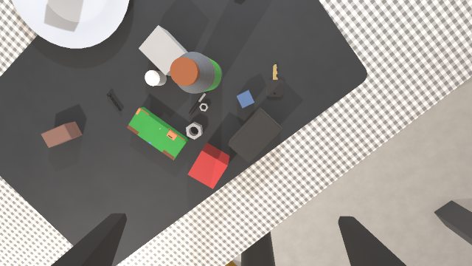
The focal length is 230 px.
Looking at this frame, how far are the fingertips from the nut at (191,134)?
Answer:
12.1 in
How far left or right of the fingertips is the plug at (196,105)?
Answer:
2.6 in to the left
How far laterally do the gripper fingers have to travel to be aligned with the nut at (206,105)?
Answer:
2.0 in to the left
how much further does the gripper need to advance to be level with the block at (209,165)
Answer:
8.7 in
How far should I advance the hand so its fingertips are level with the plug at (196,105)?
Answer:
11.4 in
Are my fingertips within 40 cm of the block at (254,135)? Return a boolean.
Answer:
True
